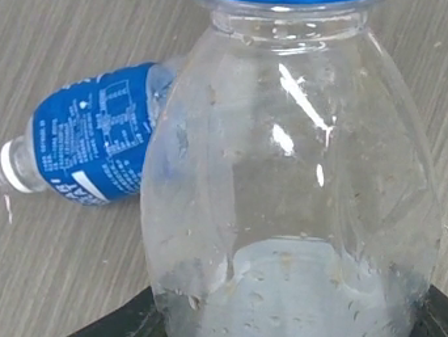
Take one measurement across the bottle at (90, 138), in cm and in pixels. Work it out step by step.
Real size ≈ 6.3 cm
Opposite edges: (74, 84), (110, 201)
Apparent size = sqrt((110 - 74)^2 + (201 - 84)^2) = 122 px
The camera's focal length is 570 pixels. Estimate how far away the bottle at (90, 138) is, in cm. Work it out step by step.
Depth = focal length * real size / apparent size = 570 * 6.3 / 122 = 29.4 cm
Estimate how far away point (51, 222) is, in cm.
34.7
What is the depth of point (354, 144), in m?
0.085
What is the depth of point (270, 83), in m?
0.082
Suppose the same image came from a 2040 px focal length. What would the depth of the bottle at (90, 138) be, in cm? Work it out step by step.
Depth = focal length * real size / apparent size = 2040 * 6.3 / 122 = 105.3 cm
